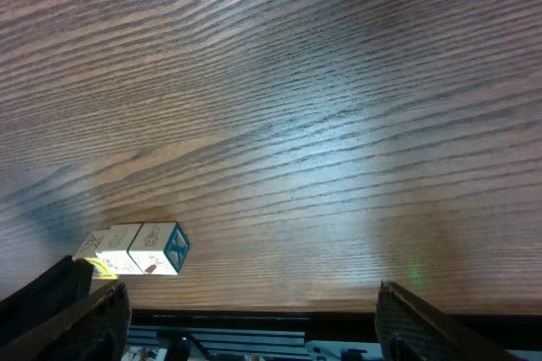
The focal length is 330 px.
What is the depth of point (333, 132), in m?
0.176
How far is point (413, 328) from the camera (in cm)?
7.4
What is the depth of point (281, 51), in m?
0.153
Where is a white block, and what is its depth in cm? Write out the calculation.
Pixel: (120, 235)
Endpoints: (118, 225), (119, 274)
Size in the image = sqrt((119 - 118)**2 + (274 - 225)**2) = 49 px
Real size ~ 4.0 cm
Depth = focal length * real size / size in the image = 330 * 4.0 / 49 = 26.9 cm
